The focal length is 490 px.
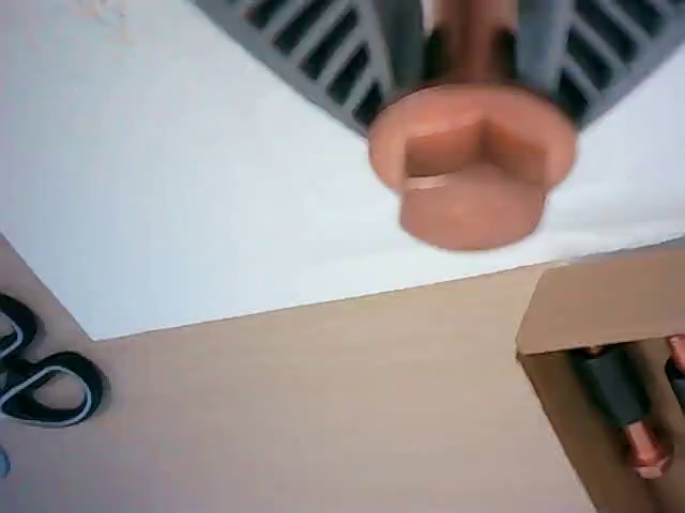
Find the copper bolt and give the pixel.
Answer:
(472, 160)

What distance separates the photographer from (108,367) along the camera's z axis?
0.849 feet

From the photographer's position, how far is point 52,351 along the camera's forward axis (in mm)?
262
